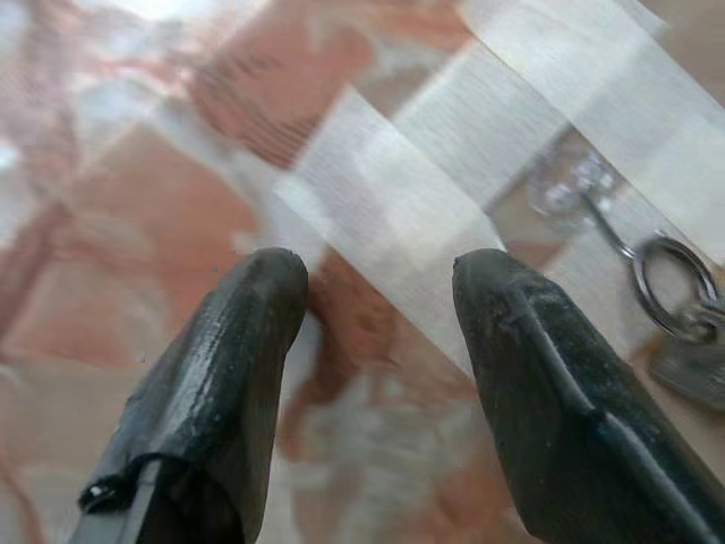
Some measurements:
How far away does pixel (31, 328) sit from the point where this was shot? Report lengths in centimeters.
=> 12.2 centimeters
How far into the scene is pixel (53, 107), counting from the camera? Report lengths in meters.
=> 0.126 meters
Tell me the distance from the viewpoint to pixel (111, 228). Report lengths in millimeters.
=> 124 millimeters
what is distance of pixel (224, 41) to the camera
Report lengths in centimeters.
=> 12.6 centimeters
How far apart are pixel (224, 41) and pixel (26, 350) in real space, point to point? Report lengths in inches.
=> 3.9 inches
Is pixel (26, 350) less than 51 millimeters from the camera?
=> no
